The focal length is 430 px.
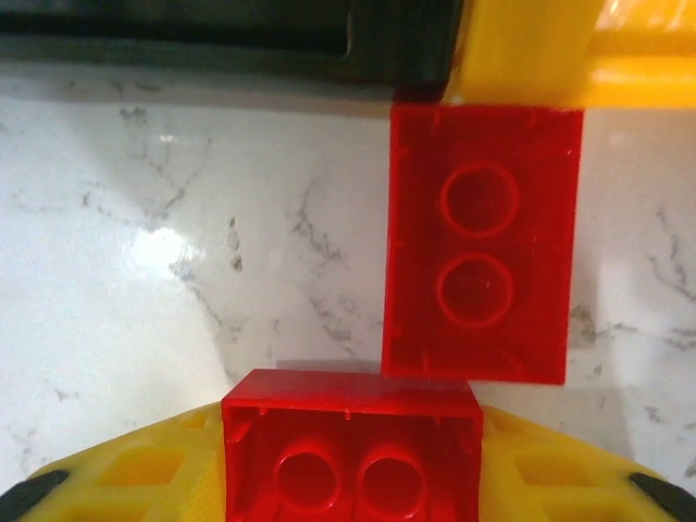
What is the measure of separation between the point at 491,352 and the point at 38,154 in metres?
0.116

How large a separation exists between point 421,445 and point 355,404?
0.015m

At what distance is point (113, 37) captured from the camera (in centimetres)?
7.0

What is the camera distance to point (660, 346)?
92mm

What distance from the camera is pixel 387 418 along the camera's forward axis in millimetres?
80

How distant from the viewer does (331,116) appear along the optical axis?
0.320 ft

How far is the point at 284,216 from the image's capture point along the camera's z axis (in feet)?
0.330

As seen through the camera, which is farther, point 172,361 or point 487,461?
point 172,361

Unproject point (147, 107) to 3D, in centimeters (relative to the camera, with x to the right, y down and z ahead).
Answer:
(-4.8, -3.8, 10.3)

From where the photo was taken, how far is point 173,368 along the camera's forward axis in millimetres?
107

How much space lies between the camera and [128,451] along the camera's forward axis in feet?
0.226

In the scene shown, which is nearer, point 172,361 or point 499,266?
point 499,266

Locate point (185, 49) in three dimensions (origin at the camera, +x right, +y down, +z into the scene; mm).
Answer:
(-26, -35, 69)

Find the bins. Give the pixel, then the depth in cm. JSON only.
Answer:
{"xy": [219, 27], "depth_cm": 6.7}

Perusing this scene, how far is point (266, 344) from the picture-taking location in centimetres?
10.3

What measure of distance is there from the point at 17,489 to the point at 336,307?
0.208ft

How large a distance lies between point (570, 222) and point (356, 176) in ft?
0.151

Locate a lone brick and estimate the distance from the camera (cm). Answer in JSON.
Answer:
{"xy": [479, 246], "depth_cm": 7.5}
